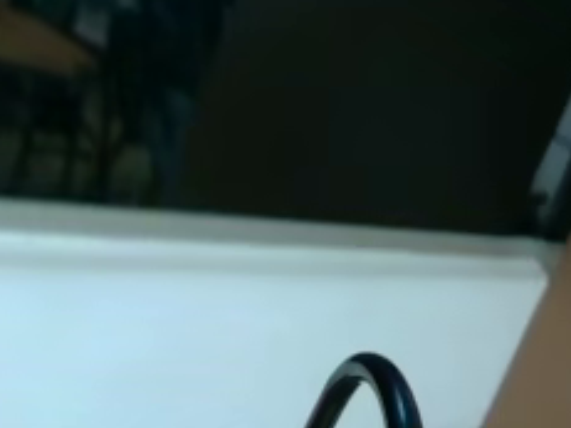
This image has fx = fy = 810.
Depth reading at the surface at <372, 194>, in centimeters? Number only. 86.4
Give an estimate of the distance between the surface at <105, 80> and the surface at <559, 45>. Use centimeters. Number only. 57.1
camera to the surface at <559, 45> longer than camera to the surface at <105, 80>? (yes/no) Yes
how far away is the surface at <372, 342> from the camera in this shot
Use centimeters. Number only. 86.1
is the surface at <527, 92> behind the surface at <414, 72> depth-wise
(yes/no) Yes
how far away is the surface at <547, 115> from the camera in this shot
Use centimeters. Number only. 99.2
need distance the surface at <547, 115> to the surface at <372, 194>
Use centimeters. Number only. 29.2
